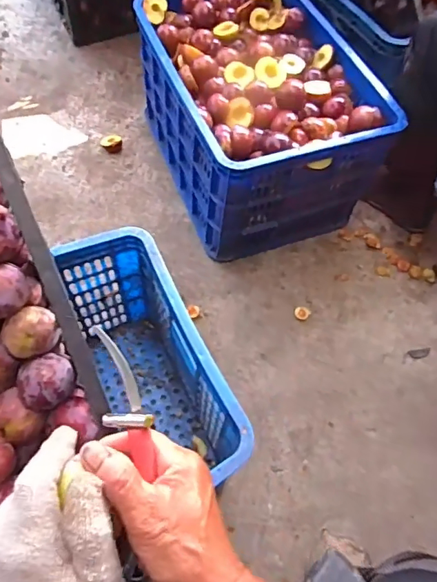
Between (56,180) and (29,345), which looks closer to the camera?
(29,345)

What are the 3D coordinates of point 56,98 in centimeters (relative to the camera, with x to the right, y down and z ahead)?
(-46.1, -54.6, 126.5)

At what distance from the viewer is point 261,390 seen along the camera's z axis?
3.026 feet

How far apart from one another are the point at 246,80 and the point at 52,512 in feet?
2.766

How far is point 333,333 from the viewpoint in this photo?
1.005m

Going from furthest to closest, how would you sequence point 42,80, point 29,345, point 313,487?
point 42,80 > point 313,487 > point 29,345

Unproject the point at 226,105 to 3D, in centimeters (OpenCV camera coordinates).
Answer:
(1.5, -35.6, 87.2)

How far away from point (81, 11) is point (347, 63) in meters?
0.830

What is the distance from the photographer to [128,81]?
1299 mm

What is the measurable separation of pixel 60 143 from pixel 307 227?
68.0cm

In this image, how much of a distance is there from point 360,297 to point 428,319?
0.155 metres

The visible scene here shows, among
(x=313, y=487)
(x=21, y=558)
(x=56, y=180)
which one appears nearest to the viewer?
(x=21, y=558)

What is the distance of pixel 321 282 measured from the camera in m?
1.050

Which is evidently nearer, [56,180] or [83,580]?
[83,580]

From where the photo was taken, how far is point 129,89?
1.289 meters

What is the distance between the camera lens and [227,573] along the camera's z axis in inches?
12.50

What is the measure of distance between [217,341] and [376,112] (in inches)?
20.80

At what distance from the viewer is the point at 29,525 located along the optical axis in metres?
0.300

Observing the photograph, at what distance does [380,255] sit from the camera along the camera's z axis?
1.097 metres

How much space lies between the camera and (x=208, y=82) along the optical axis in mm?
917

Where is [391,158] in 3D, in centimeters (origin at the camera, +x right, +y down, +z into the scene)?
(39.1, -30.3, 107.6)

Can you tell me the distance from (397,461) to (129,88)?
44.42 inches

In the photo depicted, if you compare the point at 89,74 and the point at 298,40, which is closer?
the point at 298,40
